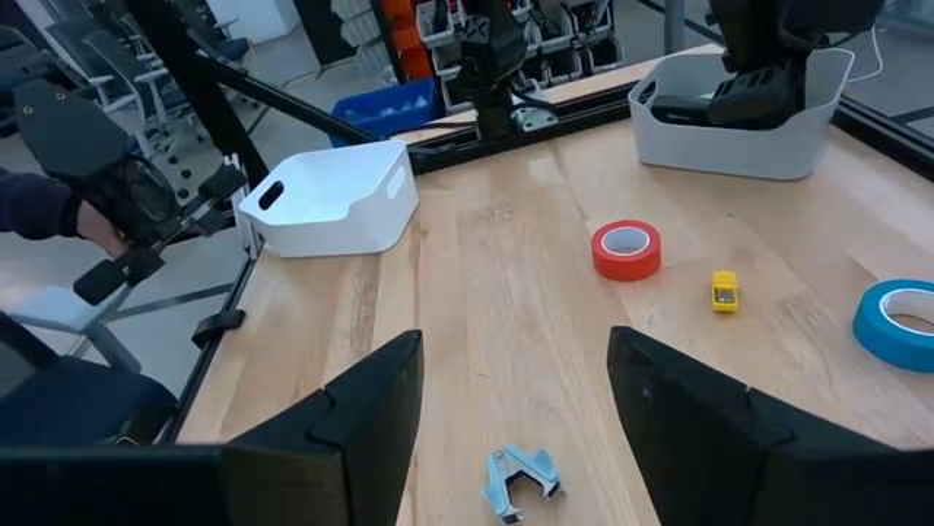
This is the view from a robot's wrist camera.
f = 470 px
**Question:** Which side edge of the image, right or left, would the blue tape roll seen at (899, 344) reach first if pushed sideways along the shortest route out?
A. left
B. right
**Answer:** B. right

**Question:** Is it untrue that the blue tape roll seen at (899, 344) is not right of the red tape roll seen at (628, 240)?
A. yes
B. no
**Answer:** A. yes

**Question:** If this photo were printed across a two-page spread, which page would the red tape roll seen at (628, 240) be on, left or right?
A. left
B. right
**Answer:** B. right

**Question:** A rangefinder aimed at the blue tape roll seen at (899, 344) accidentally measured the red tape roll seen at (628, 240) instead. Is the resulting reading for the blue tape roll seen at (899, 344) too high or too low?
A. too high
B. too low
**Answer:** A. too high

